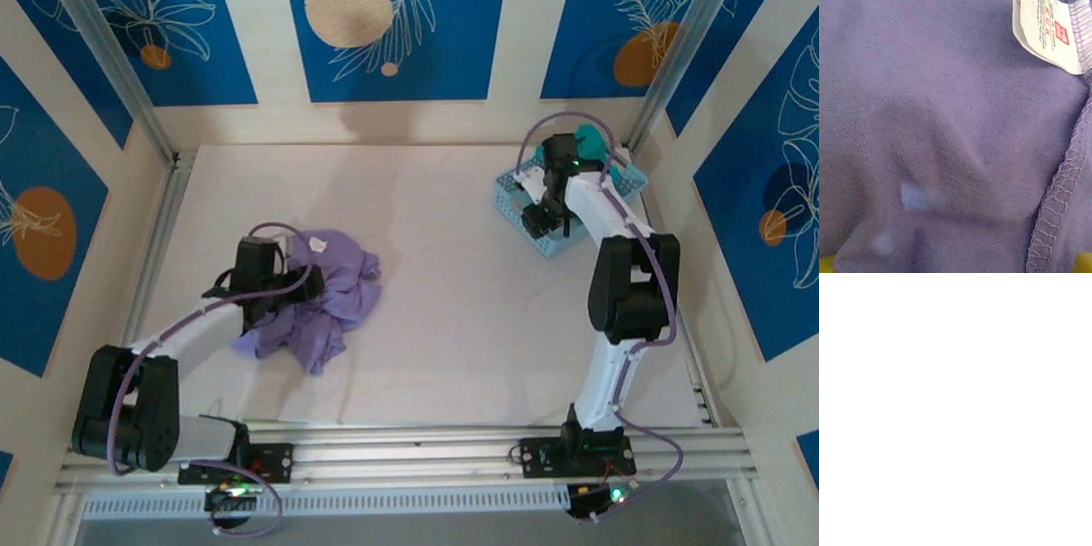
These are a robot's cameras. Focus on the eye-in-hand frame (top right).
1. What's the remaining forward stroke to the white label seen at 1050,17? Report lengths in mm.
38mm
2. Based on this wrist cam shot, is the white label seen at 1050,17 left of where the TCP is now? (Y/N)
N
